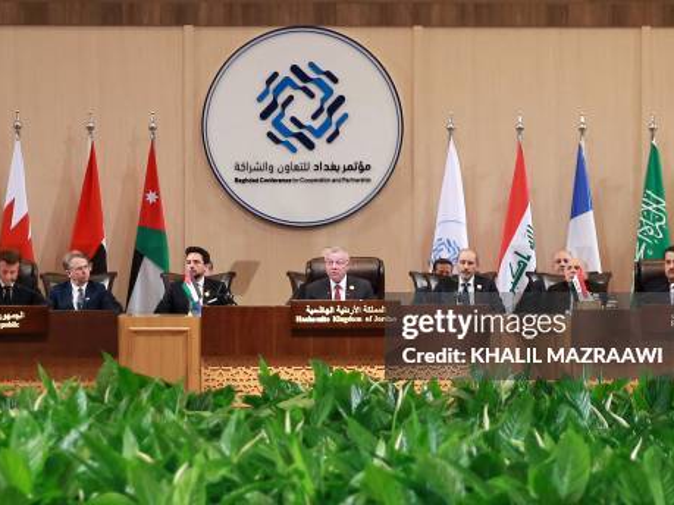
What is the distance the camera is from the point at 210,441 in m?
4.08

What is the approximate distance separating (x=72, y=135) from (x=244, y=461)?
712 inches

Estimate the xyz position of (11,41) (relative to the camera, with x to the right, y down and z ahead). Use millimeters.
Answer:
(-2592, -1676, 21517)

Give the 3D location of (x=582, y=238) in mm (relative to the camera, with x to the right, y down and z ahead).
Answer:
(1871, -106, 20696)

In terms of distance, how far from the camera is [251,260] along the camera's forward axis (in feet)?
70.5

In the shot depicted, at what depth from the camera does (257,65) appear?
70.3 ft

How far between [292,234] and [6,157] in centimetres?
235

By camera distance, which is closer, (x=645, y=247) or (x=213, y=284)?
(x=213, y=284)

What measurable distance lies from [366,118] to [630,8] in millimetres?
2311

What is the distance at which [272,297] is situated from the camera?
2154 cm

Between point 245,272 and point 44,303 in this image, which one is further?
point 245,272

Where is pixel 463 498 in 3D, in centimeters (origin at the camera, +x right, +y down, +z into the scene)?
(15, 29, 317)

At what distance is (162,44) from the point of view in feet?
70.7

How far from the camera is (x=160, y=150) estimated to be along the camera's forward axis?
21.5 metres

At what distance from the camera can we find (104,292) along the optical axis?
16609 millimetres

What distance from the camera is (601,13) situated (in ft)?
71.3

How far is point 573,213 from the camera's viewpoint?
20.9 meters

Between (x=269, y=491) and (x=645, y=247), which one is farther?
(x=645, y=247)

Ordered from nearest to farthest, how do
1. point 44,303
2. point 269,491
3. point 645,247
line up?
point 269,491 → point 44,303 → point 645,247

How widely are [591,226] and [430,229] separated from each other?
149 centimetres

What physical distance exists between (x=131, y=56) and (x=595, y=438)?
17868 millimetres

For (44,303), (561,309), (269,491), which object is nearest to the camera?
(269,491)

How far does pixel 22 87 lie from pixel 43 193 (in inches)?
34.0
